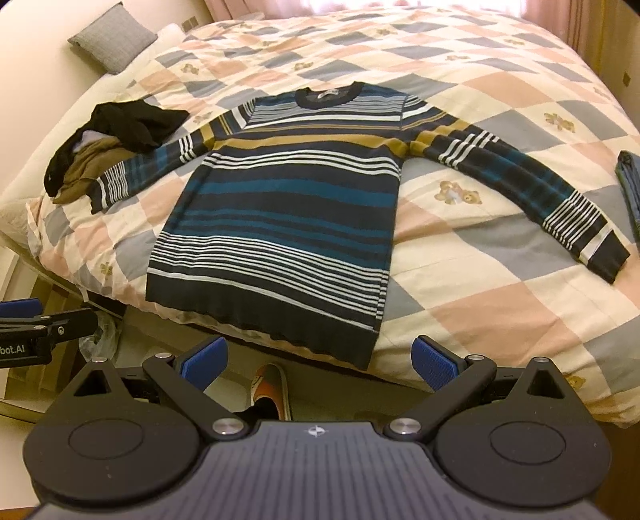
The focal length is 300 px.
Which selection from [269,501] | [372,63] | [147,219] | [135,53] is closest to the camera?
[269,501]

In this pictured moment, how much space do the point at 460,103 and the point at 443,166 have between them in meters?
0.22

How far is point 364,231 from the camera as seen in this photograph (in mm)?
433

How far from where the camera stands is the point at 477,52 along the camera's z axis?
0.62 metres

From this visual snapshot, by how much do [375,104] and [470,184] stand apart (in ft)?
0.98

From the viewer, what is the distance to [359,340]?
0.39 meters

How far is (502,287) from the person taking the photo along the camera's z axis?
34.9cm

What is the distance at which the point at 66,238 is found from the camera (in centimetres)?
65.5

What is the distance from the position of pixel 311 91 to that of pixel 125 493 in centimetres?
83.1

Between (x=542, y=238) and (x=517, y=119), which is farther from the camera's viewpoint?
(x=517, y=119)

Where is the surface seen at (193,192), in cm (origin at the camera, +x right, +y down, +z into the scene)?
(-26.5, -16.7, 57.4)

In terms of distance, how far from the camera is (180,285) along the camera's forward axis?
1.643ft

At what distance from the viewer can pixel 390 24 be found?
32.59 inches

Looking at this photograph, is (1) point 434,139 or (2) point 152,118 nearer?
(1) point 434,139

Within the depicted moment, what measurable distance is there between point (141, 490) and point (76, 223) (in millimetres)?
941

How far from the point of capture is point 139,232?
1.929 feet

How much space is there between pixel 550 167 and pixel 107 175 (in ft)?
3.51

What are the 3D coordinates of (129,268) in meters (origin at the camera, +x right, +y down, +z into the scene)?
(-0.414, -0.008, 0.558)

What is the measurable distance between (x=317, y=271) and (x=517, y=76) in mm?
679

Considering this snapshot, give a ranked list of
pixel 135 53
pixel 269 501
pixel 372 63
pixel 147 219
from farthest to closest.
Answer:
pixel 135 53 > pixel 372 63 > pixel 147 219 > pixel 269 501

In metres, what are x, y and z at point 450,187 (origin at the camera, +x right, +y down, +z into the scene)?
(0.211, -0.135, 0.434)

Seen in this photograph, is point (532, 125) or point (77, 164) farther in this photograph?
point (77, 164)

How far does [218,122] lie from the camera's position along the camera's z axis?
0.72 meters
